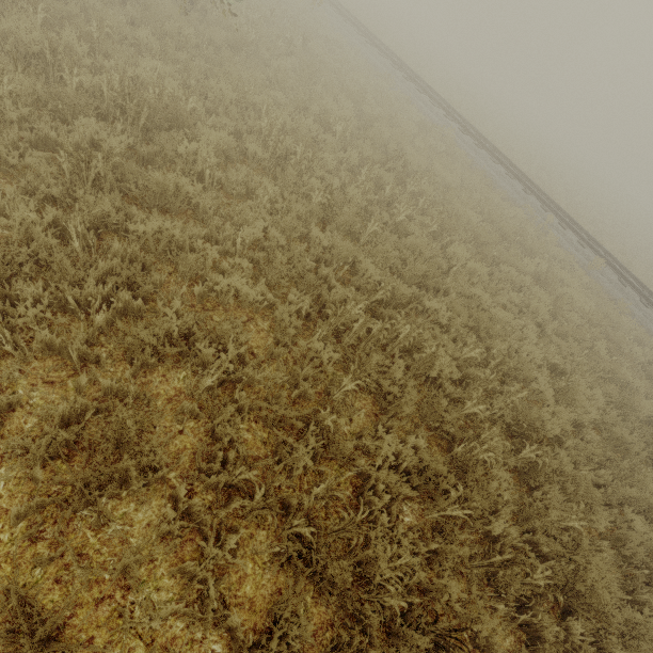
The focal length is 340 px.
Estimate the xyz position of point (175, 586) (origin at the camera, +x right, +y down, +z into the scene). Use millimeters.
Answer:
(-1185, 2041, 2735)

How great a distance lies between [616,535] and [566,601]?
6.00ft

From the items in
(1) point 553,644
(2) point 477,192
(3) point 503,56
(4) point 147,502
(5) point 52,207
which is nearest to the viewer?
(4) point 147,502

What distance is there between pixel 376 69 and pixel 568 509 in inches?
759

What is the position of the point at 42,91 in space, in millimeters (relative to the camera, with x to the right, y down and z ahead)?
(-3832, -3176, 4605)

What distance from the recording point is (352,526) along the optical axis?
321 cm

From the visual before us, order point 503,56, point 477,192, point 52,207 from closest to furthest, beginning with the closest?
point 52,207, point 477,192, point 503,56

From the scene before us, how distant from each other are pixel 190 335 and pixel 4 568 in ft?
7.66

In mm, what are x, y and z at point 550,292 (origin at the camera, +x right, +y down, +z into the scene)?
(6799, -1027, 10271)

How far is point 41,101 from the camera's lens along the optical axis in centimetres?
480

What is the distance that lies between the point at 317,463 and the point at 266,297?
7.44 ft

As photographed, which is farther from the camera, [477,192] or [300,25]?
[300,25]

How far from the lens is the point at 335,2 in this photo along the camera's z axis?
20.9 m

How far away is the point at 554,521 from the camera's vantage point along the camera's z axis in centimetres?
485

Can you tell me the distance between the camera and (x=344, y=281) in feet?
19.9

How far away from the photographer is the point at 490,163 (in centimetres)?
1528

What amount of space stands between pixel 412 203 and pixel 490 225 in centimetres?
390

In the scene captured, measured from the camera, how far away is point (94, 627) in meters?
2.47

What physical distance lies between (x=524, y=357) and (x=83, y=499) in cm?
728

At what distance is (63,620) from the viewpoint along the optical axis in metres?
2.42

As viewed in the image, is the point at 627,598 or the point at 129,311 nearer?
the point at 129,311

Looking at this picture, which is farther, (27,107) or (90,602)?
(27,107)
